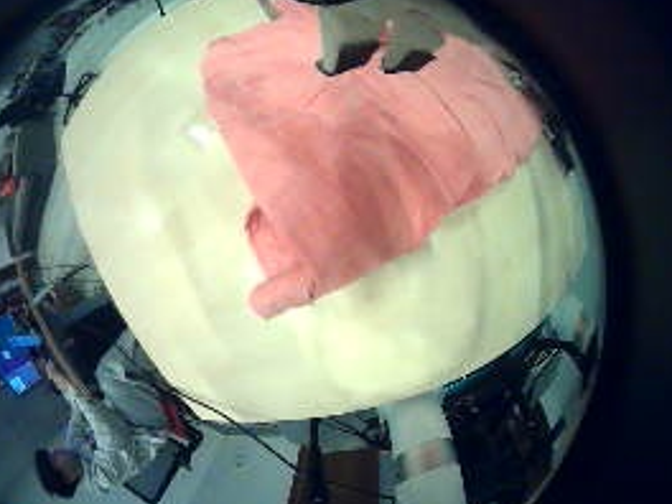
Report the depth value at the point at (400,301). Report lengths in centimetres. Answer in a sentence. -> The depth of the point at (400,301) is 21.1 cm.
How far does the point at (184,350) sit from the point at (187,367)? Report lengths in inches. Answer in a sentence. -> Measured point to point, the point at (187,367) and the point at (184,350) are 1.8 in apart.
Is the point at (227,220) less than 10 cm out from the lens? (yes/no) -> No
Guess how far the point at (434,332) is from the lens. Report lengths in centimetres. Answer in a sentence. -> From where the picture was taken, the point at (434,332) is about 22.3 cm away.
